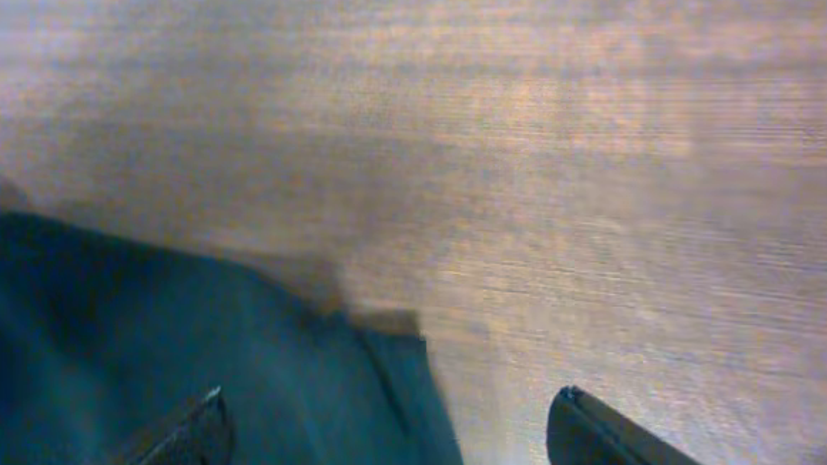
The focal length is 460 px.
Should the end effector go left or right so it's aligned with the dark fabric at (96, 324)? left
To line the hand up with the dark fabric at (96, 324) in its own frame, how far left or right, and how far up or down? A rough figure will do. 15 centimetres to the left, then 6 centimetres down
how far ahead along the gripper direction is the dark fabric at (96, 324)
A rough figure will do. 12 centimetres
